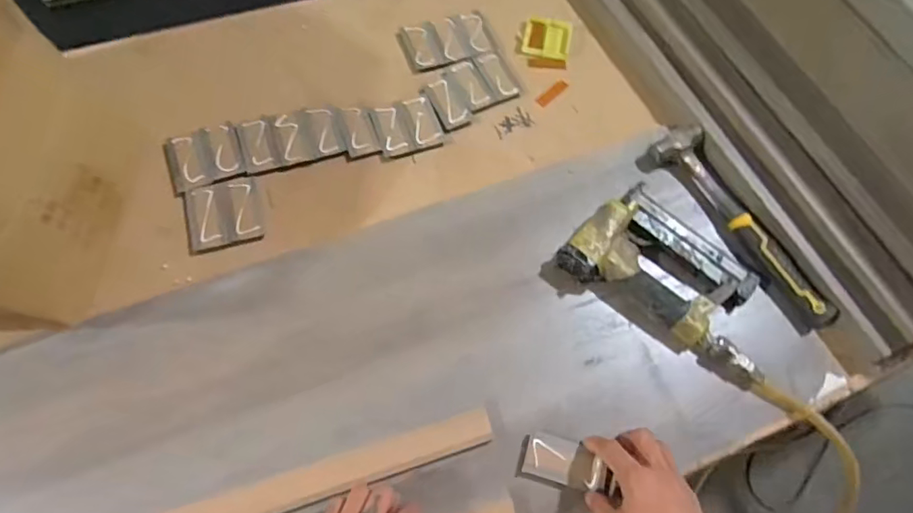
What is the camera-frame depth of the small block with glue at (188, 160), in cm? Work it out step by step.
Edge pixels: (179, 137), (194, 188)
True size across the view ≈ 6.3 cm
Size in pixels = sqrt((194 - 179)^2 + (188 - 137)^2) = 53 px
Focal length ≈ 520 px
Distance = focal length * true size / size in pixels = 520 * 6.3 / 53 = 61.8 cm
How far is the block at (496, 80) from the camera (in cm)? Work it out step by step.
Edge pixels: (483, 54), (512, 98)
True size across the view ≈ 7.0 cm
Size in pixels = sqrt((512 - 483)^2 + (98 - 54)^2) = 53 px
Distance = focal length * true size / size in pixels = 520 * 7.0 / 53 = 68.7 cm
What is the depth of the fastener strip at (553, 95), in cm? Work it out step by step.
Edge pixels: (538, 104), (566, 82)
True size across the view ≈ 4.9 cm
Size in pixels = sqrt((566 - 538)^2 + (104 - 82)^2) = 36 px
Distance = focal length * true size / size in pixels = 520 * 4.9 / 36 = 70.8 cm
